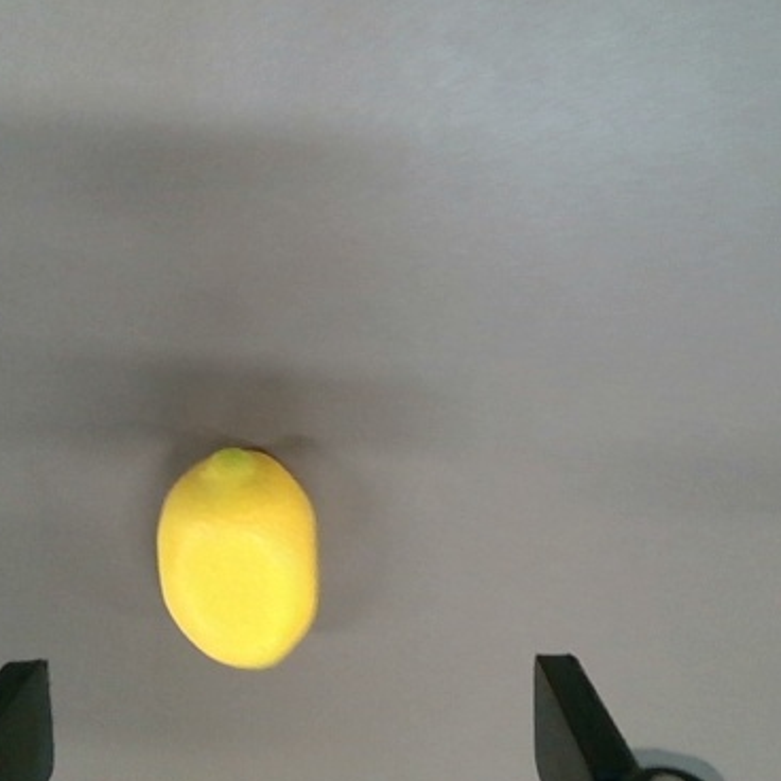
* **gap fingertips the lemon (mm):** 131
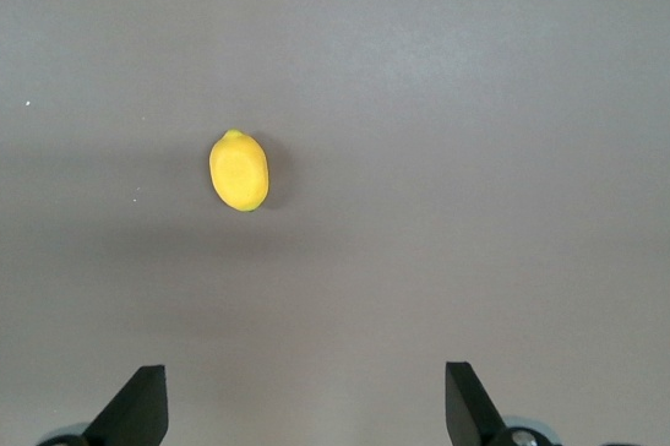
* **gap fingertips the lemon (mm):** 365
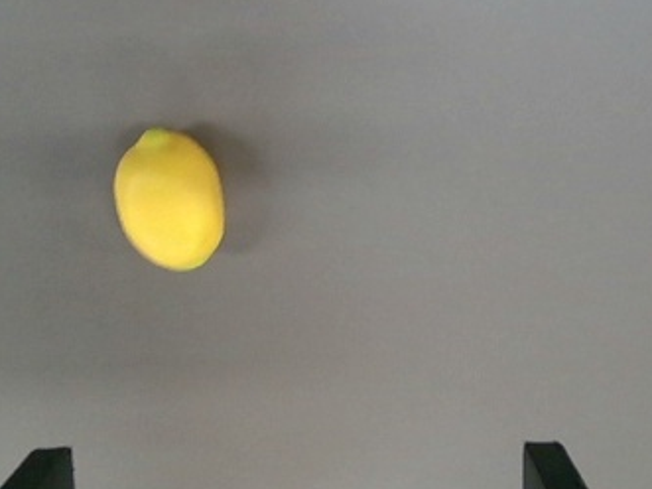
* **gap fingertips the yellow lemon (mm):** 303
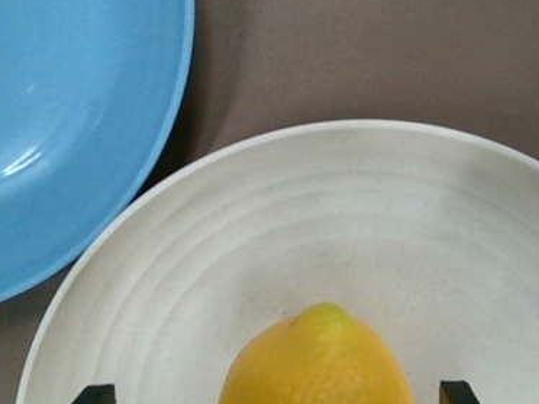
* **gap fingertips the blue plate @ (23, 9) (mm):** 152
